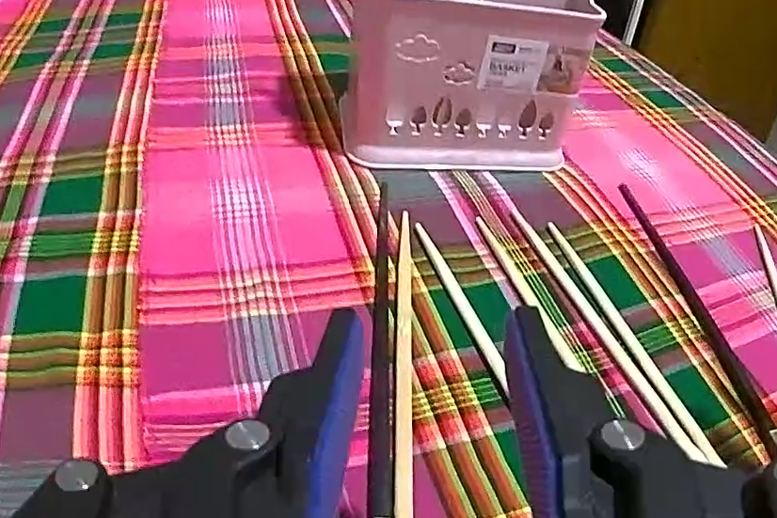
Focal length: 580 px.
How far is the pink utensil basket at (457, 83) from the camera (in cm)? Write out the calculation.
Physical size: about 14.3 cm
Edges: (352, 35), (588, 62)
Apparent size = sqrt((588 - 352)^2 + (62 - 35)^2) = 238 px
Depth = focal length * physical size / apparent size = 580 * 14.3 / 238 = 34.8 cm
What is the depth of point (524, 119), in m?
0.36
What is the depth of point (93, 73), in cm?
39.7
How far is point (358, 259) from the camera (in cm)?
28.5
